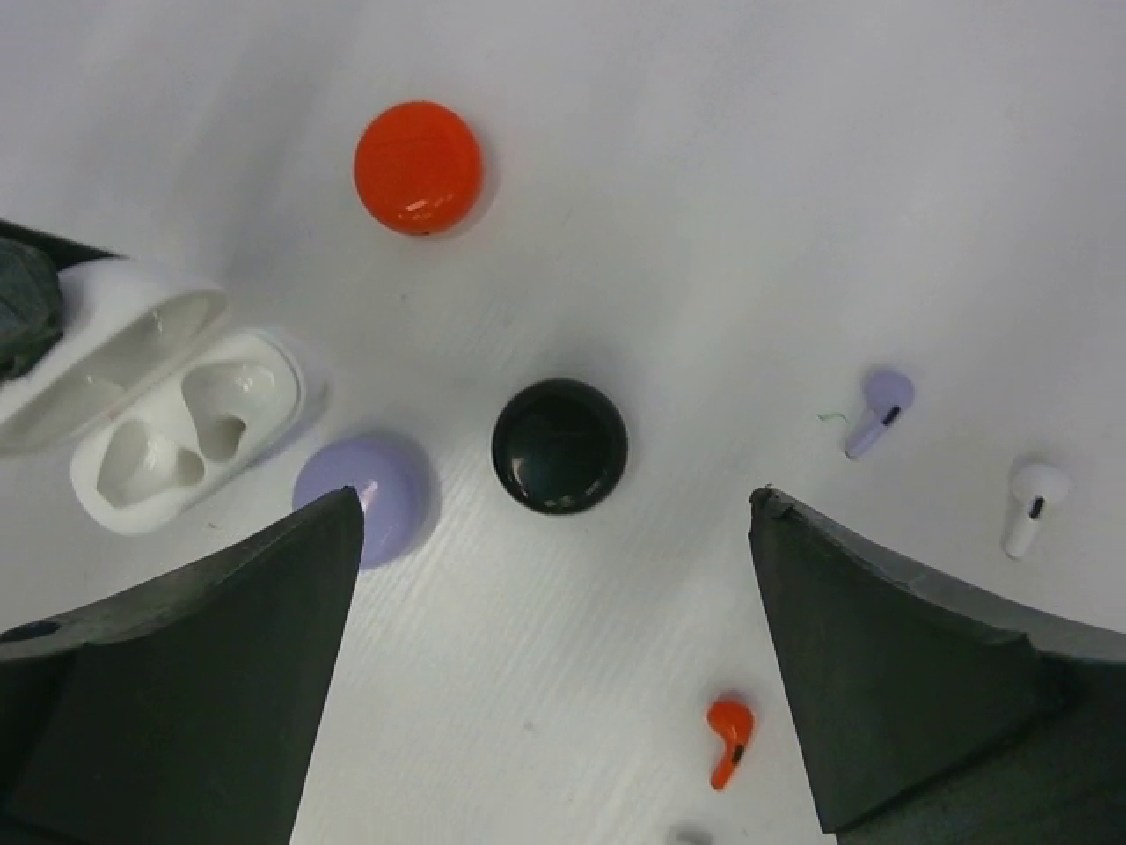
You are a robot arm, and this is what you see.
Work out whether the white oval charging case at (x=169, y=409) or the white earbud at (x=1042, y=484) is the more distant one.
the white earbud
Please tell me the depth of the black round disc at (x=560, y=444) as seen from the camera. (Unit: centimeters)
23.8 centimeters
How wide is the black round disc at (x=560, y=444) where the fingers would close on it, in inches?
1.9 inches
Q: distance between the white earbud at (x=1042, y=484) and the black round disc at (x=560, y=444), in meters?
0.165 meters
